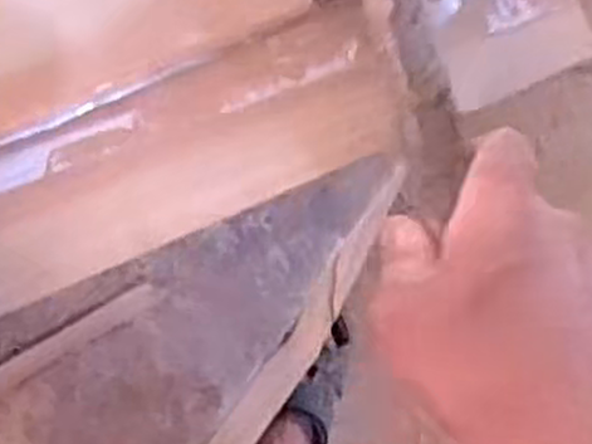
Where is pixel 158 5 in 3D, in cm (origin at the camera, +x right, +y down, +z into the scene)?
(-6.1, -9.6, 41.9)

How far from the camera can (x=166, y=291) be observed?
574 millimetres

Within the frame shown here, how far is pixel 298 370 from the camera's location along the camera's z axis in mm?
596

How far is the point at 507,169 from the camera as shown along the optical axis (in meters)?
0.384

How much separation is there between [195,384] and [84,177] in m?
0.205

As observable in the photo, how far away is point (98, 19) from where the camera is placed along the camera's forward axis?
410mm

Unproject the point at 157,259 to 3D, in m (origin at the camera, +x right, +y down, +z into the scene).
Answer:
(-0.084, 0.023, 0.571)

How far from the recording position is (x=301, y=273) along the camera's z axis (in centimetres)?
59.2

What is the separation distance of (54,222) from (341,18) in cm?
15.5

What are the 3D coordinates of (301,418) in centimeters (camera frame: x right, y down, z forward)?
(0.0, 24.4, 122.0)

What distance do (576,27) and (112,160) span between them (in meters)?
0.210

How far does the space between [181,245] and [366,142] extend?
169mm

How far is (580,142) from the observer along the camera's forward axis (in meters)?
1.372

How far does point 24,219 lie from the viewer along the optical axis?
411 millimetres

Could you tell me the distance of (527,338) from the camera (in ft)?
1.158

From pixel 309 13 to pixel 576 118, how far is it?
3.269ft

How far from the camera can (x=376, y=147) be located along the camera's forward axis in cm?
44.5

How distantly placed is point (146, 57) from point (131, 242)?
83 millimetres
